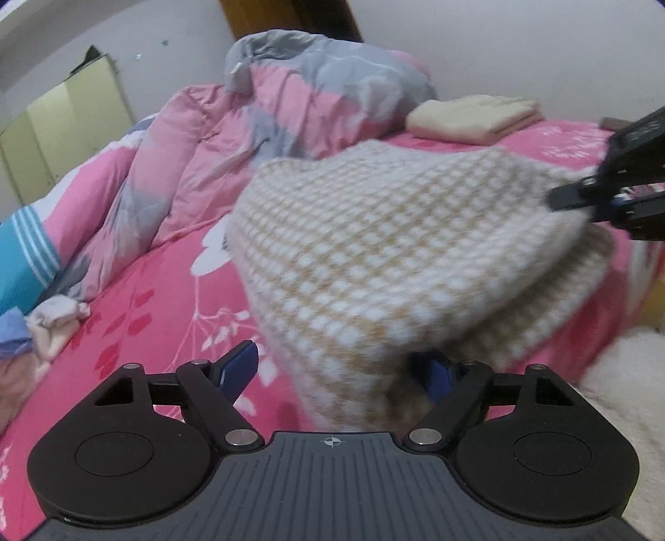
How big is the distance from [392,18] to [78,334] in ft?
6.648

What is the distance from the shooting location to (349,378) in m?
0.129

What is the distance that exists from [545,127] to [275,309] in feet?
1.932

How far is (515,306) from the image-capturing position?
0.494ft

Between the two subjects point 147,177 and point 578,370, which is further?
point 147,177

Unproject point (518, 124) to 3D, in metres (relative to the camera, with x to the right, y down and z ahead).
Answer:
(0.357, -0.293, 0.477)

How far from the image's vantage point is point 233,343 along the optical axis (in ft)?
0.832

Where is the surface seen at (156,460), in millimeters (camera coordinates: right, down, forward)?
(-38, 39, 50)

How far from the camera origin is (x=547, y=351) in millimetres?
147

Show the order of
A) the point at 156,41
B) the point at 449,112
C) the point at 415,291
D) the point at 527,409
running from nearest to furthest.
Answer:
the point at 527,409 < the point at 415,291 < the point at 449,112 < the point at 156,41

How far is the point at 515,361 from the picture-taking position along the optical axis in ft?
0.474

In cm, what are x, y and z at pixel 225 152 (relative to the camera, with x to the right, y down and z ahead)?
(-25.1, -28.3, 64.8)

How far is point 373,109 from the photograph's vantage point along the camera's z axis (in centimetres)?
64.2

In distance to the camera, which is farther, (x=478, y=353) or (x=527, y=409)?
(x=478, y=353)

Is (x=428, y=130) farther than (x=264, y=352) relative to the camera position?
Yes

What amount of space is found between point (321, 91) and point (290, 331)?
678mm

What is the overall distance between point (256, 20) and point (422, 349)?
2630 millimetres

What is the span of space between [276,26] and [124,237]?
2.318 metres

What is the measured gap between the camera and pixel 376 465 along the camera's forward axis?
0.055 meters

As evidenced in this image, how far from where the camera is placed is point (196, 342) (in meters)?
0.281

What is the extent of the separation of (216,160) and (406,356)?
66.6 centimetres

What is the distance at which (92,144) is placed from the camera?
146.5cm

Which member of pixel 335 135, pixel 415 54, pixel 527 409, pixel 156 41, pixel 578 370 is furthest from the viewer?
pixel 156 41
